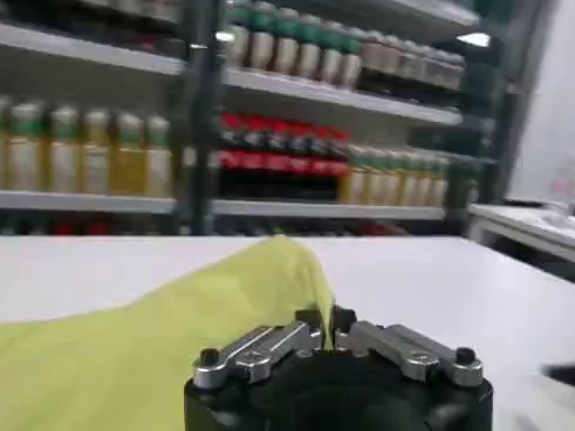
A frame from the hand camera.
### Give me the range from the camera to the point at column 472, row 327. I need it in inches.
16.8 inches

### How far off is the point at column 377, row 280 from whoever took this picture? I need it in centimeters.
52.4 centimeters

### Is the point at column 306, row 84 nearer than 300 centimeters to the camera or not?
yes

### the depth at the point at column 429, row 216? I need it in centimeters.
140.2 centimeters

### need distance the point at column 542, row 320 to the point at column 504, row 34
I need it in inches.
46.9 inches

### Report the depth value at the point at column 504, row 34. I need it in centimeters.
129.5 centimeters

